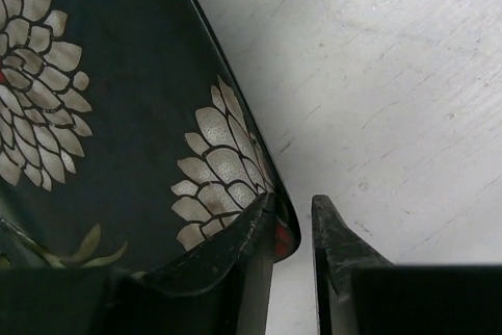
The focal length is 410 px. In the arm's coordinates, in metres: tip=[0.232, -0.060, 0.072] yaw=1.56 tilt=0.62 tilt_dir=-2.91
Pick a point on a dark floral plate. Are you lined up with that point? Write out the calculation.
Dark floral plate: pixel (125, 151)
Where the gripper would land if lowered vertically: (319, 155)
Offset right in the picture ≈ -0.090 m
Offset up in the picture ≈ 0.006 m
Picture right, in the arm's axes = (cos(yaw), sin(yaw)) = (cos(1.56), sin(1.56)) = (0.011, 1.000)
Picture up, in the arm's axes = (-sin(yaw), cos(yaw)) = (-1.000, 0.011)
Move = offset right · picture right + offset up · picture up = -0.090 · (0.011, 1.000) + 0.006 · (-1.000, 0.011) = (-0.007, -0.090) m
New position = tip + move = (0.232, -0.060) + (-0.007, -0.090) = (0.225, -0.150) m
Length of the move = √((-0.007)² + (-0.090)²) = 0.090 m
Lined up (within 0.02 m)? 0.090 ≥ 0.02, so no
